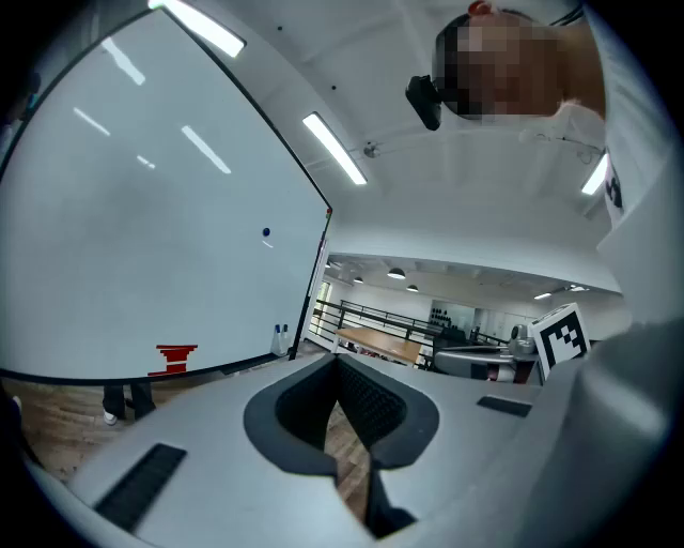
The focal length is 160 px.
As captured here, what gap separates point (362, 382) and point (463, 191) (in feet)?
12.153

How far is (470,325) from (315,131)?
7.587 metres

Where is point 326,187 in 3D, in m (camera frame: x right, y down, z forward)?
(-0.324, -1.831, 3.190)

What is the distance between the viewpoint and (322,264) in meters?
3.421

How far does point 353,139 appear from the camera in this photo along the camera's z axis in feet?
6.885

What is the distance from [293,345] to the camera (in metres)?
0.826

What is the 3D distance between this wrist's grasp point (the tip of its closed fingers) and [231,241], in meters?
0.478

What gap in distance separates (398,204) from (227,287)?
11.069ft

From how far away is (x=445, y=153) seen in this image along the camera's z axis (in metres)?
1.882

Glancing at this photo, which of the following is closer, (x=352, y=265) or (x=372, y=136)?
(x=372, y=136)

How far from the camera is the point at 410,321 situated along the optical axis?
6194 mm

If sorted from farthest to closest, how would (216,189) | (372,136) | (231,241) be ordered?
1. (372,136)
2. (231,241)
3. (216,189)

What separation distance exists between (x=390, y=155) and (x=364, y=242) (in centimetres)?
168.1

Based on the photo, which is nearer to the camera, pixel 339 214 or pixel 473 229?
pixel 473 229

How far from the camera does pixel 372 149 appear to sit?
58.94 inches

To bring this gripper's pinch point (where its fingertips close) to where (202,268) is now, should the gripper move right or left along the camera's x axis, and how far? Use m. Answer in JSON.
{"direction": "left", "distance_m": 0.378}

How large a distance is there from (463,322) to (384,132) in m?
6.882

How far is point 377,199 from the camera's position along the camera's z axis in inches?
129.40

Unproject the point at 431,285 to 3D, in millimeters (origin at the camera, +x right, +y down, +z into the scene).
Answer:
(3381, 435, 5635)

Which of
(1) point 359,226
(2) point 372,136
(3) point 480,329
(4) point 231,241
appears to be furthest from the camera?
(3) point 480,329

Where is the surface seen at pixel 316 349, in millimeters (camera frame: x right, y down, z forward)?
(-478, 1459, 2921)

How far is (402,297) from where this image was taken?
628.2 centimetres

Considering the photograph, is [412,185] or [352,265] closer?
[412,185]

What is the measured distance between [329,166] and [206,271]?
2.898 metres

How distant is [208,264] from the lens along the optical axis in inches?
14.45

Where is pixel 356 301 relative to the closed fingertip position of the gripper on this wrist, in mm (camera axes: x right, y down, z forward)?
(567, 1026, 6118)

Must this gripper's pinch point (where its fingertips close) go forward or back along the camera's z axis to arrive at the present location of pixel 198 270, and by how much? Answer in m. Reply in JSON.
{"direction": "forward", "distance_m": 0.231}
